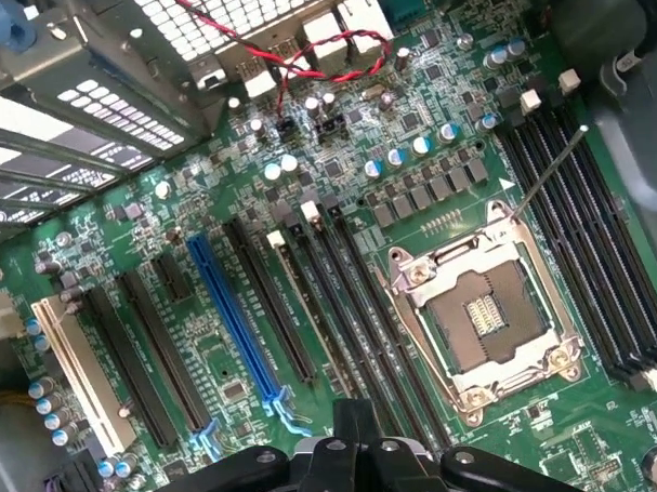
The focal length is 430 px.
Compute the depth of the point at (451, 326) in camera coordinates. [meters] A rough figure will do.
It's roughly 0.22 m from the lens.
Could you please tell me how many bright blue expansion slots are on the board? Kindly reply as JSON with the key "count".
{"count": 1}
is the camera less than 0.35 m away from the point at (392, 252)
Yes.
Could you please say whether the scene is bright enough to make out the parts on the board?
Yes, it's well lit.
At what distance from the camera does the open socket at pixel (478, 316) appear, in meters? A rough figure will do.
Somewhere near 0.22 m.
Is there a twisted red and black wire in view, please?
Yes, there is.
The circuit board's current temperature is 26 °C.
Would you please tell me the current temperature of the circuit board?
The circuit board's current temperature is 26 °C.
